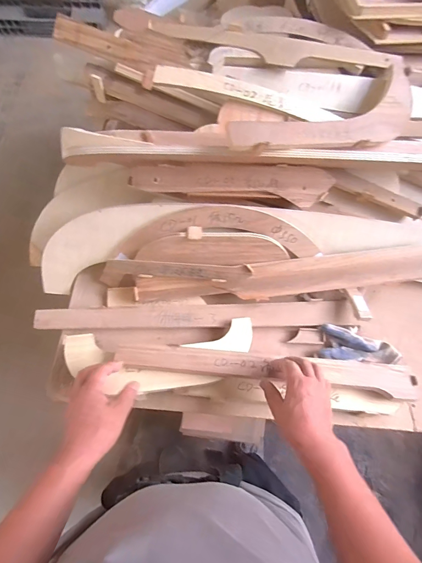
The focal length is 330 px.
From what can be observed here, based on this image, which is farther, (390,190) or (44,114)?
(44,114)

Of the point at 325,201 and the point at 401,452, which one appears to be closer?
the point at 325,201

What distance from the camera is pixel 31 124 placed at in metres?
1.892

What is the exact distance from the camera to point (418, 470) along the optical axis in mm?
1315

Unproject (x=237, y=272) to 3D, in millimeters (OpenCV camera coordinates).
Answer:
(50, -16, 621)

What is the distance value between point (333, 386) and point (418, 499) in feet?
3.581

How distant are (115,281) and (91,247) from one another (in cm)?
8.3

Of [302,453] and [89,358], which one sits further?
[89,358]

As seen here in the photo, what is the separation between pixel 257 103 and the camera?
2.059 ft

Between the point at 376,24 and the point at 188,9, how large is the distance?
64.5 centimetres

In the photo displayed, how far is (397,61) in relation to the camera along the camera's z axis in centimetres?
69.4

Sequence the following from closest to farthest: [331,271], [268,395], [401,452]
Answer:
[268,395], [331,271], [401,452]

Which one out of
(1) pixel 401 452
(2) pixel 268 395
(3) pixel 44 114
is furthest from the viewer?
(3) pixel 44 114

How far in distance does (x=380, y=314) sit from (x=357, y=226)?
0.666 feet

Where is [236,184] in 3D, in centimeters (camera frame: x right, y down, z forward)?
(4.9, -18.6, 63.4)

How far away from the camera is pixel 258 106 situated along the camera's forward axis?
62.9cm

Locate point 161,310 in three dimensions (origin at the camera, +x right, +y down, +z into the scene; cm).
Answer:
(-9.8, 5.9, 66.1)

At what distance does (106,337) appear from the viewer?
0.666m

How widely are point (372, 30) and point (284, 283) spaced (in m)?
0.590

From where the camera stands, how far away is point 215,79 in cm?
59.5

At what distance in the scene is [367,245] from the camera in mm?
665

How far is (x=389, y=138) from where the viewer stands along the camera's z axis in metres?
0.640

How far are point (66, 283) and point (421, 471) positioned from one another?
1491mm
